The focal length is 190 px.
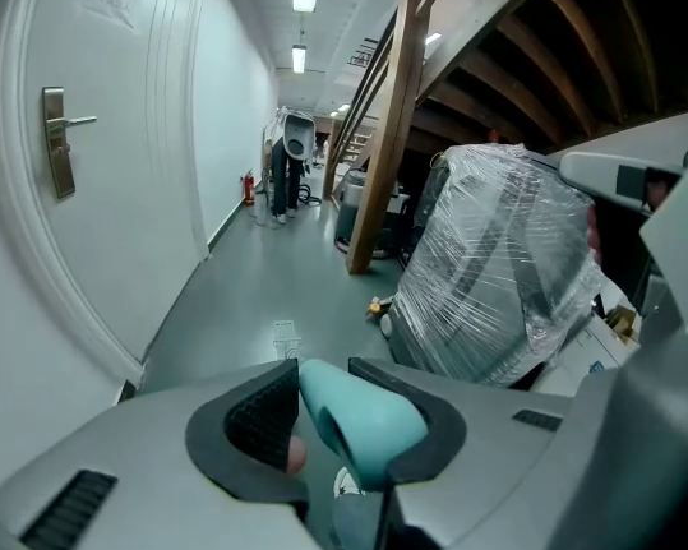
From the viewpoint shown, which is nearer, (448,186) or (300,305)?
(448,186)

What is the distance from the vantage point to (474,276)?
61.0 centimetres

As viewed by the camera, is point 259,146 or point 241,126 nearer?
point 241,126

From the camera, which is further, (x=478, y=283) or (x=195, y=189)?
(x=195, y=189)

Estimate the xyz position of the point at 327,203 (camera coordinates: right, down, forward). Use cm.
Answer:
(-26.0, -117.9, 303.0)

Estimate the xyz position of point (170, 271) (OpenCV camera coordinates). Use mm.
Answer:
(-1055, -15, 906)

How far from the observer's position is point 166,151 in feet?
2.159

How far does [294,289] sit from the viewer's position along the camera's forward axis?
1354 mm

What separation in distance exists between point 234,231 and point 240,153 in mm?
1007

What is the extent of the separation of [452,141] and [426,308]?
1.337m

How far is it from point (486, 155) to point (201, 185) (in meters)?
1.716

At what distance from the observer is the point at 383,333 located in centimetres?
117.8

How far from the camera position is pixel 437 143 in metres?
1.340

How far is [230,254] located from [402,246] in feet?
5.365

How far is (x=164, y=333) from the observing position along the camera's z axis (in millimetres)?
805

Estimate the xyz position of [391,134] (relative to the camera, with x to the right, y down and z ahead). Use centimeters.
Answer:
(30.1, -83.6, 99.0)

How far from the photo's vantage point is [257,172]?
280.7 cm

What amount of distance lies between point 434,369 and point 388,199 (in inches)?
41.01

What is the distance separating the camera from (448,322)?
0.702 meters

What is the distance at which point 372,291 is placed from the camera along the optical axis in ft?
4.888

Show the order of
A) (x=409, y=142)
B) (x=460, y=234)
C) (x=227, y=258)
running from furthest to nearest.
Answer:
1. (x=227, y=258)
2. (x=409, y=142)
3. (x=460, y=234)

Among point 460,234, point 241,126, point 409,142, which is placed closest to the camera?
point 460,234

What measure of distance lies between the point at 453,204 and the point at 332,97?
480.7 cm
